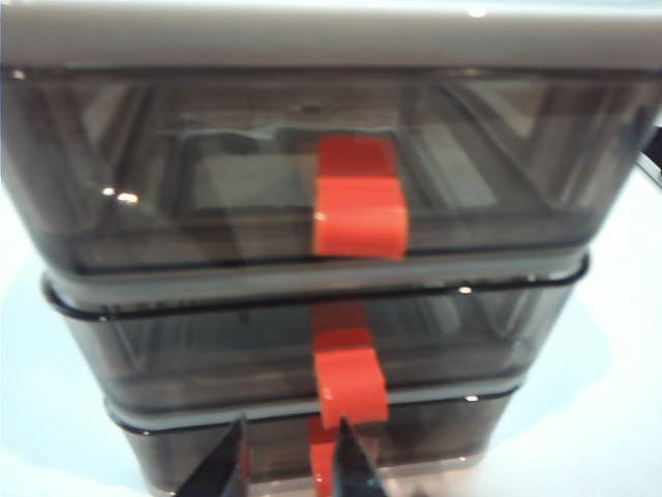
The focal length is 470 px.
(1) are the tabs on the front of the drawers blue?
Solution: no, they're red
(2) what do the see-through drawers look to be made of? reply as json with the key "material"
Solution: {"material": "plastic"}
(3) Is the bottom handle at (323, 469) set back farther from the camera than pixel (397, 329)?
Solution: yes
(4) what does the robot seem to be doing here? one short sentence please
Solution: it seems to be reaching for a pull tab to open one of the drawers.
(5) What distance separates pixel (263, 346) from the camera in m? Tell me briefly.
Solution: Looks like 0.13 m.
